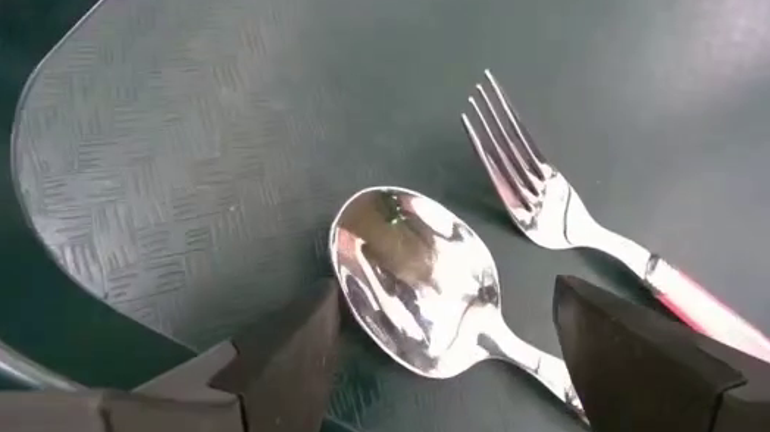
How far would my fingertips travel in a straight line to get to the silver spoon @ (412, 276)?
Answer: The silver spoon @ (412, 276) is 15 mm away.
